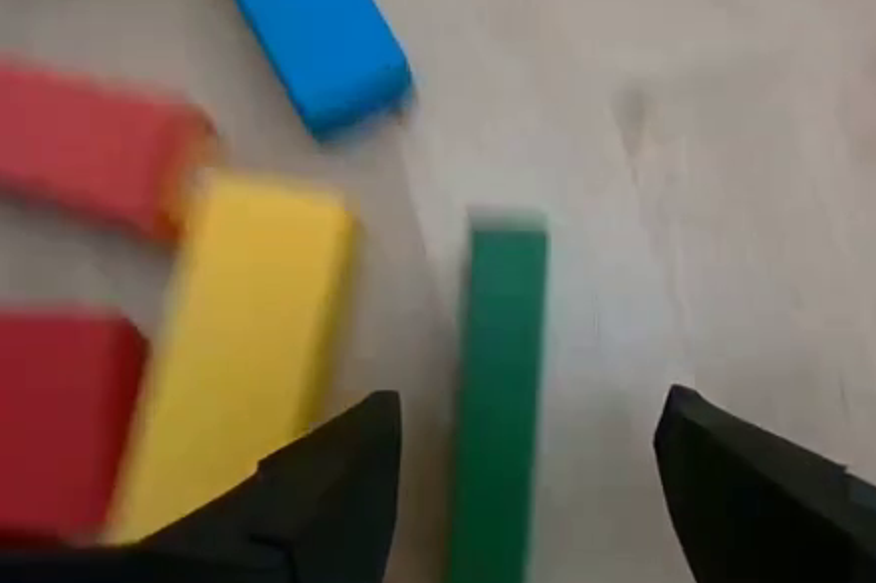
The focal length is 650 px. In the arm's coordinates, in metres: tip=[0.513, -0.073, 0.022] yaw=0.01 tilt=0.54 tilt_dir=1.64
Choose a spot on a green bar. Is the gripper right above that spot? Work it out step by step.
Green bar: at (498, 422)
Where the gripper would land: (531, 415)
Error right in the picture ≈ -0.006 m
Error up in the picture ≈ -0.002 m
Picture right, in the arm's axes = (cos(yaw), sin(yaw)) = (cos(0.01), sin(0.01)) = (1.000, 0.010)
Picture up, in the arm's axes = (-sin(yaw), cos(yaw)) = (-0.010, 1.000)
Move = error right * picture right + error up * picture up = -0.006 * (1.000, 0.010) + (-0.002) * (-0.010, 1.000) = (-0.006, -0.002) m
Goal = tip + move = (0.513, -0.073) + (-0.006, -0.002) = (0.507, -0.075) m
Distance to move = sqrt((-0.006)^2 + (-0.002)^2) = 0.006 m
Lined up (within 0.02 m)? 0.006 < 0.02, so yes
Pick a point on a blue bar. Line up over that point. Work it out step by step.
Blue bar: at (313, 34)
Where the gripper would land: (531, 415)
Error right in the picture ≈ -0.042 m
Error up in the picture ≈ 0.075 m
Picture right, in the arm's axes = (cos(yaw), sin(yaw)) = (cos(0.01), sin(0.01)) = (1.000, 0.010)
Picture up, in the arm's axes = (-sin(yaw), cos(yaw)) = (-0.010, 1.000)
Move = error right * picture right + error up * picture up = -0.042 * (1.000, 0.010) + 0.075 * (-0.010, 1.000) = (-0.043, 0.075) m
Goal = tip + move = (0.513, -0.073) + (-0.043, 0.075) = (0.470, 0.002) m
Distance to move = sqrt((-0.043)^2 + 0.075^2) = 0.086 m
Already lined up (within 0.02 m)? 0.086 >= 0.02, so no
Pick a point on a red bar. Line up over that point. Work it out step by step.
Red bar: at (14, 134)
Where the gripper would land: (531, 415)
Error right in the picture ≈ -0.096 m
Error up in the picture ≈ 0.052 m
Picture right, in the arm's axes = (cos(yaw), sin(yaw)) = (cos(0.01), sin(0.01)) = (1.000, 0.010)
Picture up, in the arm's axes = (-sin(yaw), cos(yaw)) = (-0.010, 1.000)
Move = error right * picture right + error up * picture up = -0.096 * (1.000, 0.010) + 0.052 * (-0.010, 1.000) = (-0.097, 0.051) m
Goal = tip + move = (0.513, -0.073) + (-0.097, 0.051) = (0.416, -0.022) m
Distance to move = sqrt((-0.097)^2 + 0.051^2) = 0.110 m
Already lined up (within 0.02 m)? 0.110 >= 0.02, so no
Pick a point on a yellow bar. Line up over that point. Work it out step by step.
Yellow bar: at (243, 343)
Where the gripper would land: (531, 415)
Error right in the picture ≈ -0.054 m
Error up in the picture ≈ 0.014 m
Picture right, in the arm's axes = (cos(yaw), sin(yaw)) = (cos(0.01), sin(0.01)) = (1.000, 0.010)
Picture up, in the arm's axes = (-sin(yaw), cos(yaw)) = (-0.010, 1.000)
Move = error right * picture right + error up * picture up = -0.054 * (1.000, 0.010) + 0.014 * (-0.010, 1.000) = (-0.054, 0.013) m
Goal = tip + move = (0.513, -0.073) + (-0.054, 0.013) = (0.459, -0.060) m
Distance to move = sqrt((-0.054)^2 + 0.013^2) = 0.056 m
Already lined up (within 0.02 m)? 0.056 >= 0.02, so no
